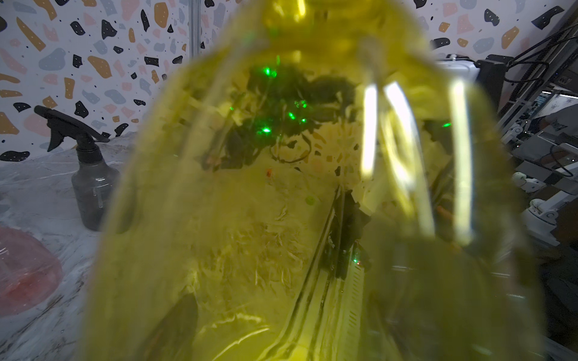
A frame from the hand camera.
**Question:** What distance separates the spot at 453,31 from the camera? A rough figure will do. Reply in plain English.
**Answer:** Depth: 53 centimetres.

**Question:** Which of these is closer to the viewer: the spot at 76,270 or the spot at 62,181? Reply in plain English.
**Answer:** the spot at 76,270

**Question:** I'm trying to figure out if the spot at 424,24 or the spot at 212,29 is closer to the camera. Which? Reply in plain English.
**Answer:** It's the spot at 424,24.

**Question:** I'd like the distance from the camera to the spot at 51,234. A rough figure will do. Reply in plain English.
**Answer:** Around 38 centimetres.

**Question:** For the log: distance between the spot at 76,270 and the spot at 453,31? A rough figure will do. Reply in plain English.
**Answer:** I'd say 97 centimetres.

